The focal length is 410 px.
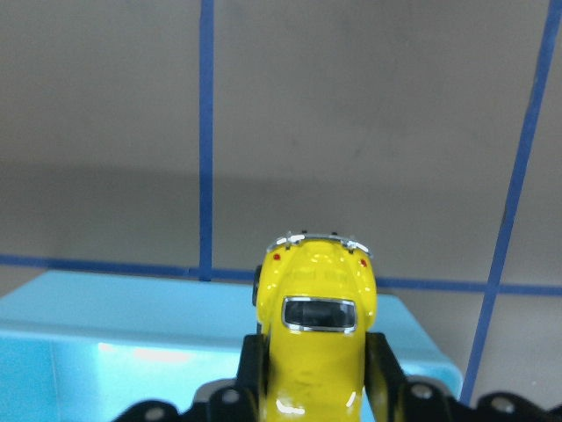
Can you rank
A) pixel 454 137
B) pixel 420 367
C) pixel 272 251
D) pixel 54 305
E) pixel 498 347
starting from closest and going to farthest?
pixel 272 251, pixel 420 367, pixel 54 305, pixel 454 137, pixel 498 347

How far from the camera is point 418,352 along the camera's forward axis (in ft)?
0.832

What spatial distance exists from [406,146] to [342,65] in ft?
0.249

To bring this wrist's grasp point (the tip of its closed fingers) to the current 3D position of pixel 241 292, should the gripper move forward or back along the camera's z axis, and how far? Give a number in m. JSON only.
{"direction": "forward", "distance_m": 0.160}

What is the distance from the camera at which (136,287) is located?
1.037 feet

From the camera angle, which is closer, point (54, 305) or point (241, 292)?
point (54, 305)

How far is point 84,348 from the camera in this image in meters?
0.357

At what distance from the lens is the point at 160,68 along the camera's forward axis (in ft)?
0.957

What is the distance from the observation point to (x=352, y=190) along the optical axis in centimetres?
31.5

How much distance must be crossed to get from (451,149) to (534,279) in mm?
133

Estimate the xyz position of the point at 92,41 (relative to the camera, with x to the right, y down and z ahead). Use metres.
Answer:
(-0.134, -0.119, 0.287)

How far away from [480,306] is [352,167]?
6.45 inches

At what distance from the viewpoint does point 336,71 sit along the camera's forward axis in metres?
0.291

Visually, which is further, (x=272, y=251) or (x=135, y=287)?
(x=135, y=287)

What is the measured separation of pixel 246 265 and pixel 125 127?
14.1cm

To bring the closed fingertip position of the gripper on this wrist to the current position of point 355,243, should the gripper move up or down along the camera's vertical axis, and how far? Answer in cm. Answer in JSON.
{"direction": "up", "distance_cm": 4.5}

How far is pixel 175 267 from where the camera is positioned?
33.6 centimetres

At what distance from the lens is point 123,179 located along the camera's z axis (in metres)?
0.316

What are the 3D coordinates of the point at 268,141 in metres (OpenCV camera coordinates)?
(-0.011, -0.052, 0.306)

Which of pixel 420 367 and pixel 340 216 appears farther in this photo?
pixel 340 216

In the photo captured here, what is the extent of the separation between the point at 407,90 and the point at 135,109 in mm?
199

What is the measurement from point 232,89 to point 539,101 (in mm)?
223

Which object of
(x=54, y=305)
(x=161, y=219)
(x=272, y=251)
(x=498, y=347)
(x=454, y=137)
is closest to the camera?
(x=272, y=251)

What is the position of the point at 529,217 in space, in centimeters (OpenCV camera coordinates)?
(19.4, 0.5, 32.0)

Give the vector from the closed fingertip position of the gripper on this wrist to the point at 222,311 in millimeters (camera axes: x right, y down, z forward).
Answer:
(-54, 13, 127)

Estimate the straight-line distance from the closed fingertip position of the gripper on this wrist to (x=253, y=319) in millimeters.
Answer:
125

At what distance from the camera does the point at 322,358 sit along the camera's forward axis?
13.8 centimetres
